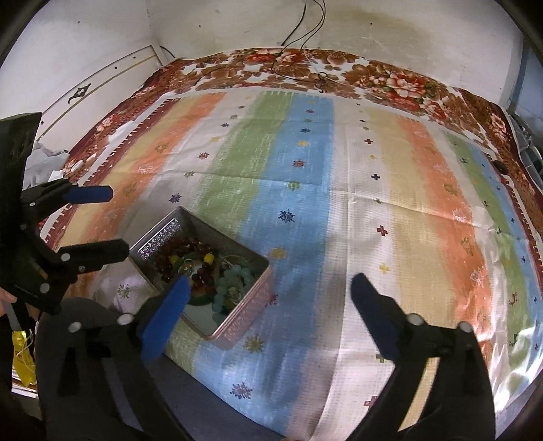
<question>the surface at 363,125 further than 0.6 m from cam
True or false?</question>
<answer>False.</answer>
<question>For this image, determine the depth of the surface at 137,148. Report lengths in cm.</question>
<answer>Approx. 45.0 cm.</answer>
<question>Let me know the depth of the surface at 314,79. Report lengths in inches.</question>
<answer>Approx. 25.9 in.</answer>
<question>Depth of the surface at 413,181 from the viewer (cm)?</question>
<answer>Approx. 33.1 cm.</answer>
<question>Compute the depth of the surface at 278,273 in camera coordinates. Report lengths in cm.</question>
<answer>Approx. 24.8 cm.</answer>
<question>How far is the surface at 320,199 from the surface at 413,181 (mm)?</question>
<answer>Approx. 204 mm.</answer>
